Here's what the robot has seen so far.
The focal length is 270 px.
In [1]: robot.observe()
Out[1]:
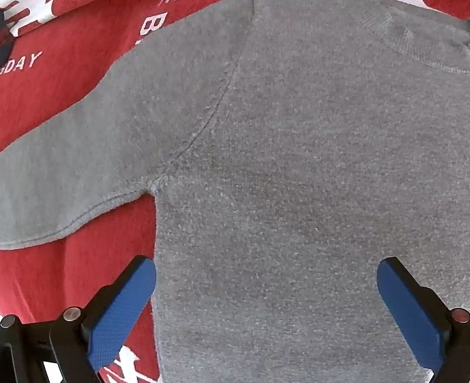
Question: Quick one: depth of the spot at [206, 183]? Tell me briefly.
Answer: Depth: 16.5 centimeters.

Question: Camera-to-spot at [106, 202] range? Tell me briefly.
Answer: About 18.5 centimeters from the camera.

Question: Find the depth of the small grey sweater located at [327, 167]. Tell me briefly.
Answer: Somewhere near 15.4 centimeters.

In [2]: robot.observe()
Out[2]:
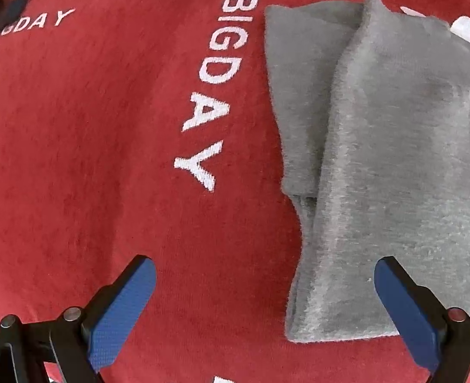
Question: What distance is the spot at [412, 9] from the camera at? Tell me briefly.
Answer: The spot at [412, 9] sits about 18.9 centimeters away.

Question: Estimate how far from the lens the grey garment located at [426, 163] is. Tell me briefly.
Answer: It's roughly 15.0 centimeters from the lens.

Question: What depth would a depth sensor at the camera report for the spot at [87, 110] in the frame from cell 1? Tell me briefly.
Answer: I'd say 21.0 centimeters.

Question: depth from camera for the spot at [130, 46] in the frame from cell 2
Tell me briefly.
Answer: Close to 19.9 centimeters.

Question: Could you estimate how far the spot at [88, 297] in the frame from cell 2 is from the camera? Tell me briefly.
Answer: About 17.5 centimeters from the camera.

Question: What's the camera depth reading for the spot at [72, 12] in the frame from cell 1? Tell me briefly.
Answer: Close to 24.9 centimeters.

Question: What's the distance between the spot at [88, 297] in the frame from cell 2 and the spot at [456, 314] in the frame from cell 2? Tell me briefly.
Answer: Just about 22.5 centimeters.

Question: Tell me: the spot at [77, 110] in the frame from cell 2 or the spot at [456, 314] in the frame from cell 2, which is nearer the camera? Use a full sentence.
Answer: I'd say the spot at [456, 314] in the frame from cell 2.

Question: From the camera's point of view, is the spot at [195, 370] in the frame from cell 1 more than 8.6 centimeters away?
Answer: yes

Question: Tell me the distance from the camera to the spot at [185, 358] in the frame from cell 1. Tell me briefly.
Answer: I'd estimate 16.2 centimeters.

